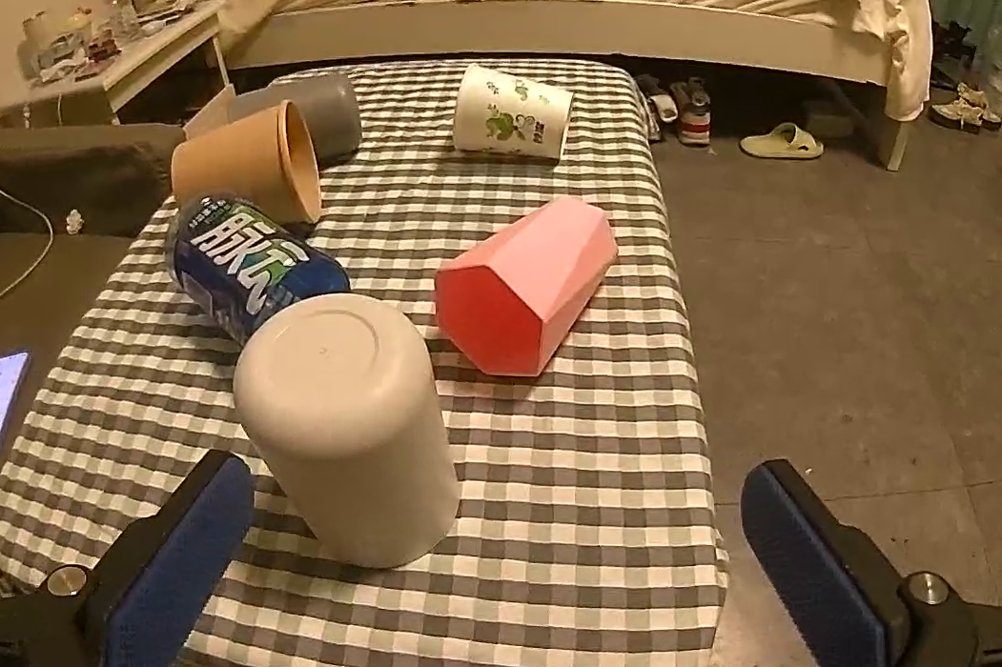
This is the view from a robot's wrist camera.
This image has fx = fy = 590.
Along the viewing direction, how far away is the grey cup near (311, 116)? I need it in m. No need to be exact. 0.42 m.
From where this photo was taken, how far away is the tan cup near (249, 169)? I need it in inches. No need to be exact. 13 in.
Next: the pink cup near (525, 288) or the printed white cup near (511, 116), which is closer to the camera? The pink cup.
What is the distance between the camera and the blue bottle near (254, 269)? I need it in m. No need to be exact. 0.27 m.
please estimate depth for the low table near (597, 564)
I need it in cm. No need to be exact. 22 cm.
